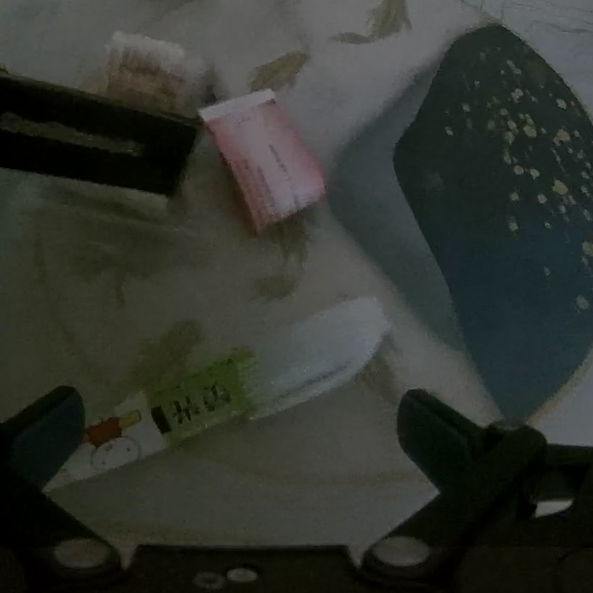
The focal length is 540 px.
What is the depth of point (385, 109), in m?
0.217
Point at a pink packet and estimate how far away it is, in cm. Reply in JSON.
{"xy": [277, 174], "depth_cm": 18.2}
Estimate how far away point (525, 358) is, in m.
0.168
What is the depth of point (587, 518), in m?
0.056
